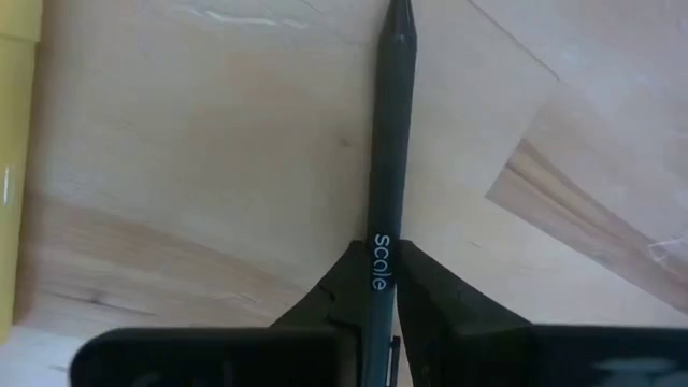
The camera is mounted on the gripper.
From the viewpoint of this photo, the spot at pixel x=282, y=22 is 8.2 cm away.
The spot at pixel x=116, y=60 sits 7.6 cm from the camera.
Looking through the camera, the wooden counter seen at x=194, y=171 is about 8.8 cm away.
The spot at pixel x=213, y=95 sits 8.4 cm from the camera.
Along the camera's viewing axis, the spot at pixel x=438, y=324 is 6.3 cm out.
